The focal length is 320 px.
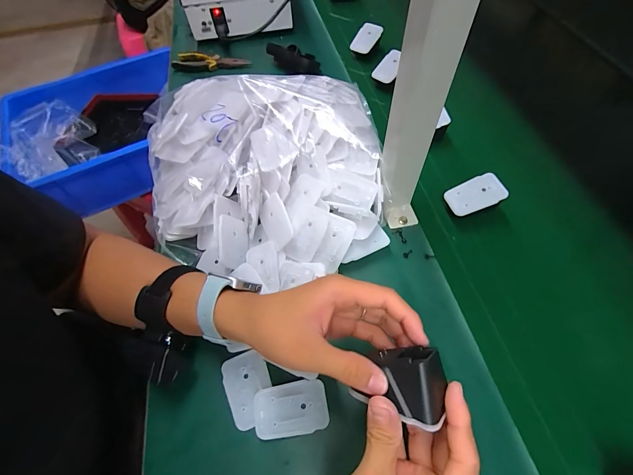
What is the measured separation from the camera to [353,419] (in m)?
0.306

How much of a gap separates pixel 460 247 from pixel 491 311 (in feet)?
0.284

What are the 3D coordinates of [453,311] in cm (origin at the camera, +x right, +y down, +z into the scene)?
(15.2, 8.2, 35.2)

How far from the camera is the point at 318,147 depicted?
1.351 ft

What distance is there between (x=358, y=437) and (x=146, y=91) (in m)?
0.992

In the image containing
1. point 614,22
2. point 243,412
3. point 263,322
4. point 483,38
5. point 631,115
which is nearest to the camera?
point 263,322

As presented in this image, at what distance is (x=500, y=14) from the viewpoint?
1.281m

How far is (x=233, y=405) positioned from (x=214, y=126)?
1.127ft

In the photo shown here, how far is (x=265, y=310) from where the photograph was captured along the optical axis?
264mm

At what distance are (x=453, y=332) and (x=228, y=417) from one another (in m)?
0.249

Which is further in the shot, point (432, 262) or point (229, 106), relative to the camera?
point (229, 106)

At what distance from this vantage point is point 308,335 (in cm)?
23.5

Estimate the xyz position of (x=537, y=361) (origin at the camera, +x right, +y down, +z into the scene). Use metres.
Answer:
(0.229, 0.129, 0.329)

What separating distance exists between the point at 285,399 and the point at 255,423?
0.034m

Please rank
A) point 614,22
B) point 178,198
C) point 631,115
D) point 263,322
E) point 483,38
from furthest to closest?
1. point 483,38
2. point 614,22
3. point 631,115
4. point 178,198
5. point 263,322

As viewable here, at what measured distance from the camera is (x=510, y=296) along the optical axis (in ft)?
1.205

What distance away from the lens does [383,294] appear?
0.245 m

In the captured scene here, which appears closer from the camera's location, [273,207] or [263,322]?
[263,322]

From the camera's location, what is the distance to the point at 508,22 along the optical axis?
1.290 metres

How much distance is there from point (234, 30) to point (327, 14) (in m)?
0.283

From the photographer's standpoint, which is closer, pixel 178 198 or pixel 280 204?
pixel 280 204

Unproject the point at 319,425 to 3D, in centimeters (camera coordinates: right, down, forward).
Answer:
(0.3, 17.8, 30.1)

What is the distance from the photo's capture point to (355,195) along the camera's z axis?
0.401m
